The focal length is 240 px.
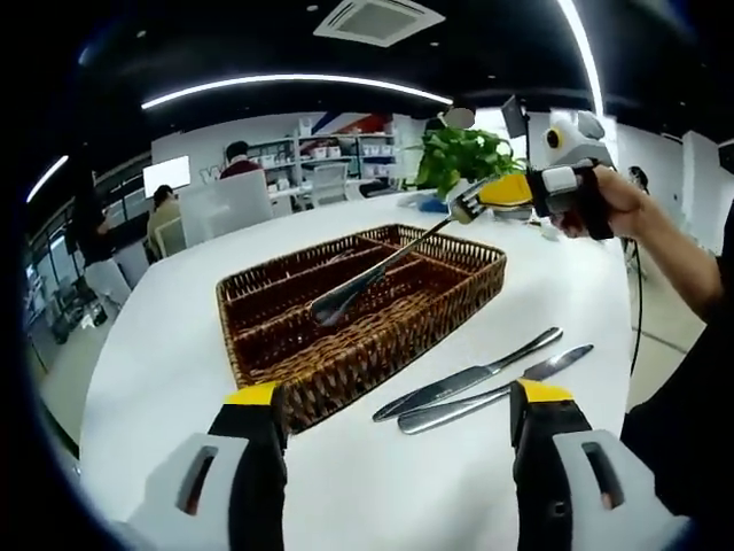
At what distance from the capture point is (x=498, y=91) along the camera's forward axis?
3057 millimetres

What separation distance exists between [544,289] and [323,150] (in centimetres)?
461.8

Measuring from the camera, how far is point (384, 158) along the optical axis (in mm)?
4758

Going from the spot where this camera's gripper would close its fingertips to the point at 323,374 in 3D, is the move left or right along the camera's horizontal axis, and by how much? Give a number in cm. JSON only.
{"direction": "left", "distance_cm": 4.3}

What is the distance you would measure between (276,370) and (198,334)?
6.65 inches

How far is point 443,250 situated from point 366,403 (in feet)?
0.97

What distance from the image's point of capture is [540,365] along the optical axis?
19.4cm

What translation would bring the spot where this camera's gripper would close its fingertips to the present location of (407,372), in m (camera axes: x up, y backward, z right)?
(-0.031, -0.085, 0.018)

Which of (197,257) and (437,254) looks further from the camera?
(197,257)

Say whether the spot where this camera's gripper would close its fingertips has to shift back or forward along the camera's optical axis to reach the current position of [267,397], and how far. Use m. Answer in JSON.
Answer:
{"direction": "back", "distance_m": 0.037}

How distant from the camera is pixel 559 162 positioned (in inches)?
7.97

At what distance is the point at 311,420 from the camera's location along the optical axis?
0.515ft

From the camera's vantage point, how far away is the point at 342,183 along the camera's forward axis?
2496 millimetres

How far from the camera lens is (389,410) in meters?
0.17

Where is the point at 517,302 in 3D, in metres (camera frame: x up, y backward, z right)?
(-0.027, -0.295, 0.172)

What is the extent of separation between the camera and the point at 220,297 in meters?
0.24

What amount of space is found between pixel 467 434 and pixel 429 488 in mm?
51

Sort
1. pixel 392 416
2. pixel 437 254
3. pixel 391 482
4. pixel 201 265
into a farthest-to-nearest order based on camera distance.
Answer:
pixel 201 265
pixel 437 254
pixel 392 416
pixel 391 482

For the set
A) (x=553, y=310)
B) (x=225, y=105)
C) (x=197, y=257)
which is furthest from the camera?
(x=225, y=105)

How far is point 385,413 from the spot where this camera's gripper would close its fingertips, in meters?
0.07

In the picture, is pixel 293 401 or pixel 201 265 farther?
pixel 201 265

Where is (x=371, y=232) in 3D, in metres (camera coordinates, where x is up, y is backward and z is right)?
(0.094, -0.448, -0.036)

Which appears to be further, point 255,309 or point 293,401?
point 255,309

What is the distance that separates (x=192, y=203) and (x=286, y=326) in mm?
998

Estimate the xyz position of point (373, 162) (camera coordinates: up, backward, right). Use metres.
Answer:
(2.517, -4.643, -0.358)

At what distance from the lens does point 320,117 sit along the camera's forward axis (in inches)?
150.00

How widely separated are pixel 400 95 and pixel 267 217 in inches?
177.86
